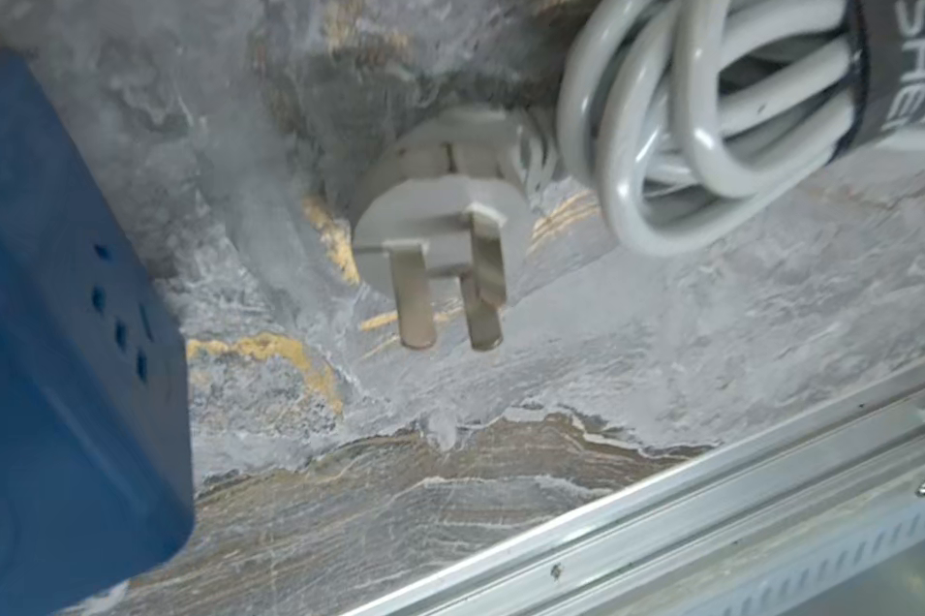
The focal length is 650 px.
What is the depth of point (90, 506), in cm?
8.7
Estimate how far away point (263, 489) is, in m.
0.174
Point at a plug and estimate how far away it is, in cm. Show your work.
Location: (444, 218)
Edges: (361, 209), (528, 243)
Apparent span = √((528 − 361)² + (243 − 209)²) = 170 px
Actual span ≈ 3.2 cm
Depth = focal length × actual span ÷ apparent span = 650 × 3.2 ÷ 170 = 12.2 cm
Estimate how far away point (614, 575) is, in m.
0.256
